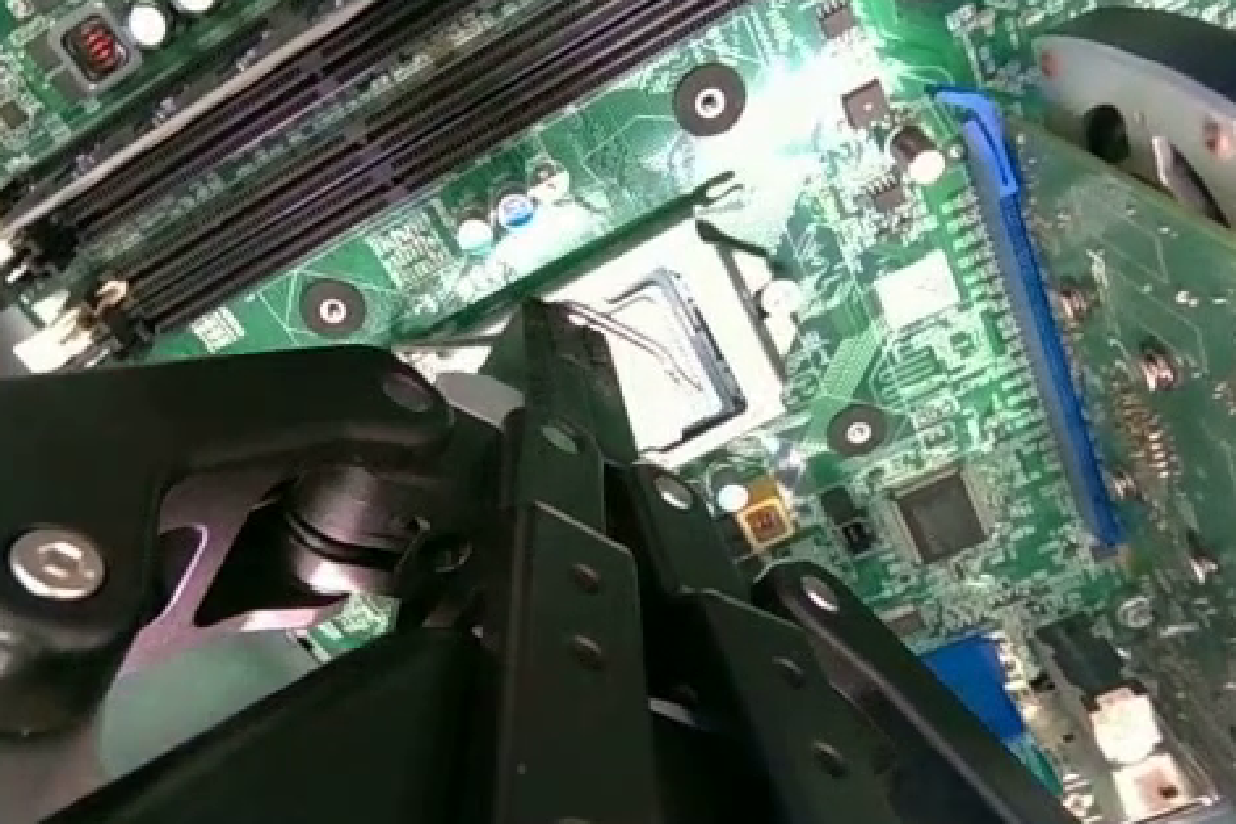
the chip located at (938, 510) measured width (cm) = 1.5
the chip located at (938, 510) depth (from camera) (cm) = 21.8
